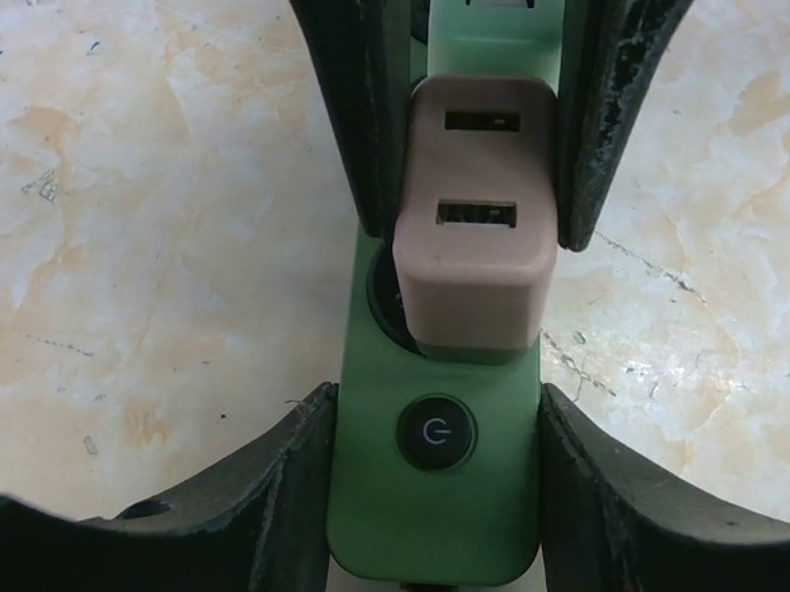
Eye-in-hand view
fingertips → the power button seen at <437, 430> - 25 mm
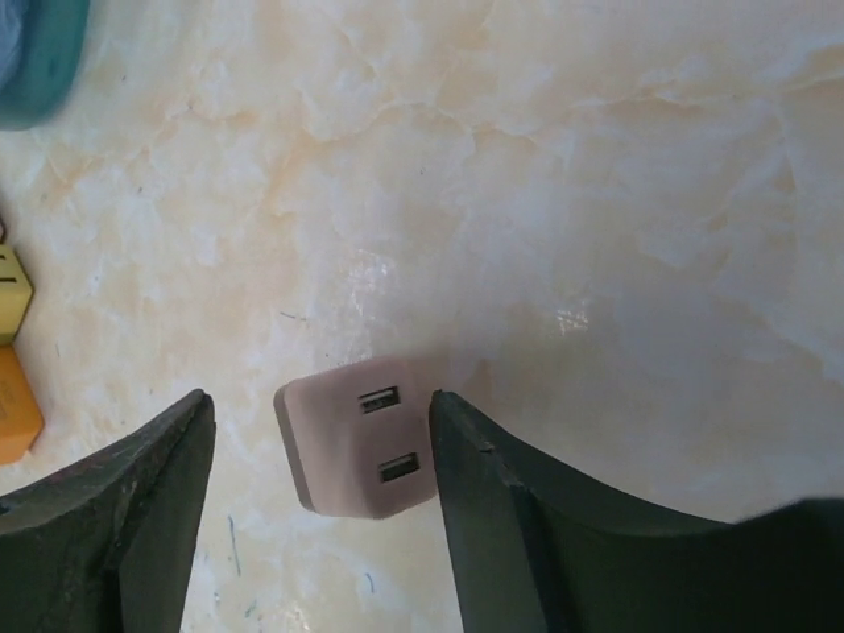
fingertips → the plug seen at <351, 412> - 8 mm
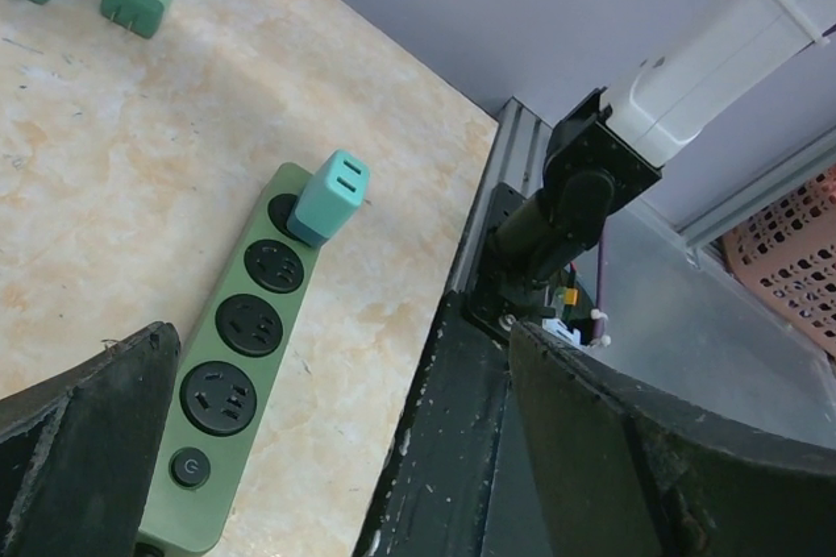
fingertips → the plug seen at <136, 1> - 369 mm
